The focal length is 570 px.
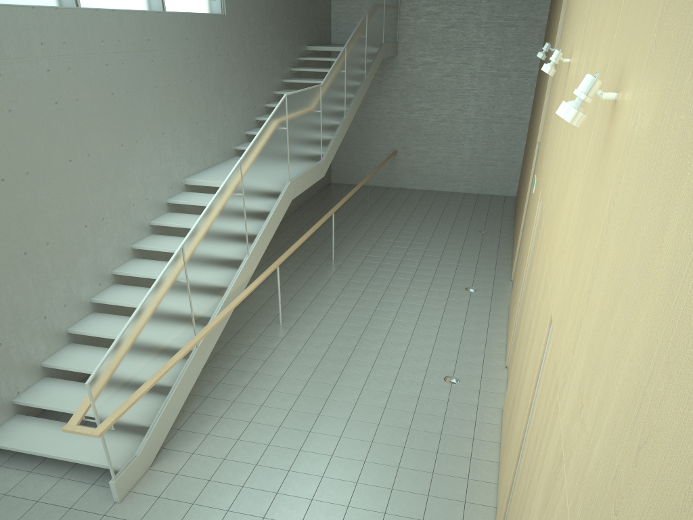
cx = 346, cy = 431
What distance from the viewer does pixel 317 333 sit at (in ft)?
25.2

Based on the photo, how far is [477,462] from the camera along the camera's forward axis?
5.47 metres

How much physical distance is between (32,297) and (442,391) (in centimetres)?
435

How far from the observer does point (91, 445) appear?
17.4 feet

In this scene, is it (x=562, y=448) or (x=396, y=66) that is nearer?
(x=562, y=448)

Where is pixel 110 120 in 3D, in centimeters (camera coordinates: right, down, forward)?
(-261, -345, 637)

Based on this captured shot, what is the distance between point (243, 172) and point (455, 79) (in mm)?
9172

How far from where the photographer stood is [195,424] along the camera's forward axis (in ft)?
19.4

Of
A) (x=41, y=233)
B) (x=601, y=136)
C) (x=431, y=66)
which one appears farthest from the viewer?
(x=431, y=66)

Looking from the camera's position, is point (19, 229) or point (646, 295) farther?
point (19, 229)

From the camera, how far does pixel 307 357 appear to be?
7116mm

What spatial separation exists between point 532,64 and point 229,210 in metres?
10.0

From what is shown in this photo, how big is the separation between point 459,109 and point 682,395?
14.4m

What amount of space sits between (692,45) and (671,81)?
0.15 metres

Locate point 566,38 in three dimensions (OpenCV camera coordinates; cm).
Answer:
(217, -390, 569)

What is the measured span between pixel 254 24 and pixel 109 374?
784cm

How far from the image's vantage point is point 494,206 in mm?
13273

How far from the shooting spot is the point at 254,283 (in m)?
6.81

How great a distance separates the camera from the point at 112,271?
679cm

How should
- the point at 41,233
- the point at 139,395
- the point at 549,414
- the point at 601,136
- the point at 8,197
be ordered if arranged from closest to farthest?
the point at 601,136
the point at 549,414
the point at 139,395
the point at 8,197
the point at 41,233

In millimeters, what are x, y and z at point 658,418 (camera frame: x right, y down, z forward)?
(648, -28, 1192)

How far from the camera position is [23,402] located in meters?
5.59

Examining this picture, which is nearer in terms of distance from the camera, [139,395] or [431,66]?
[139,395]
